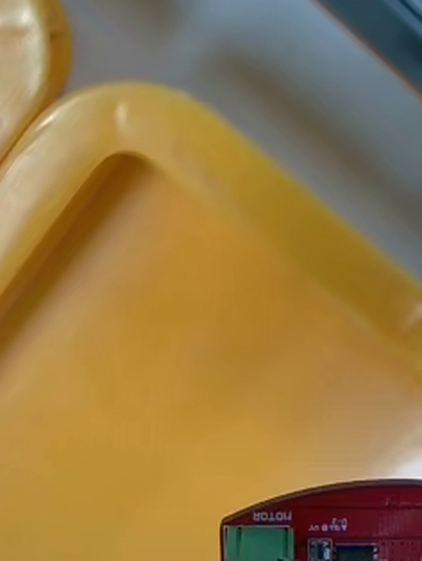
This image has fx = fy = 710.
### Depth to the point at (392, 340), please.
15.9 cm

### Depth to the point at (365, 245), please.
15.1 cm

### Depth to the point at (256, 372), please.
23.3 cm

### Depth to the point at (0, 292), please.
15.9 cm

### Depth to the point at (290, 486), please.
24.8 cm

### Depth to the point at (16, 70), please.
14.8 cm

### Please report the distance between the lens and the point at (176, 122).
14.1 cm

